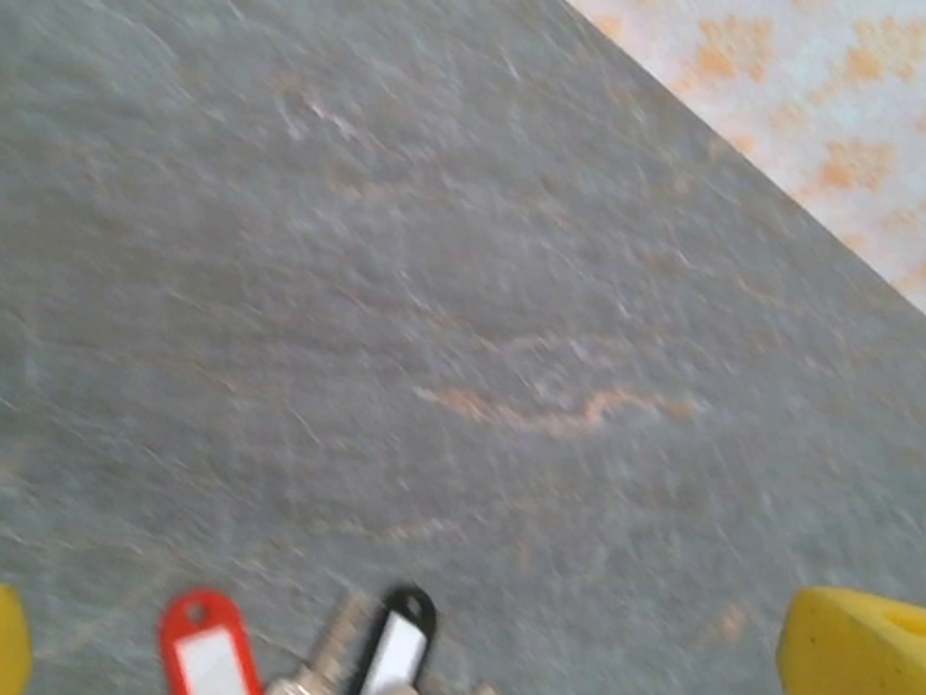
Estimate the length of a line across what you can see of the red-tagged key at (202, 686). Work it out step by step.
True size ≈ 2.3 cm
Edge pixels: (171, 694), (255, 673)
Size in pixels = √((255 - 171)² + (694 - 673)²) = 87 px
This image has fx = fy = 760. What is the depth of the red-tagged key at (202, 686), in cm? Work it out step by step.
Distance = focal length · true size / size in pixels = 760 · 2.3 / 87 = 20.1 cm
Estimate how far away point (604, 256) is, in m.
0.388
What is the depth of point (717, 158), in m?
0.510
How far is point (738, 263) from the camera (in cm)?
46.8
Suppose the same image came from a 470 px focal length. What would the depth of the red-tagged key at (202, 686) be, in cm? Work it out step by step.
Distance = focal length · true size / size in pixels = 470 · 2.3 / 87 = 12.4 cm
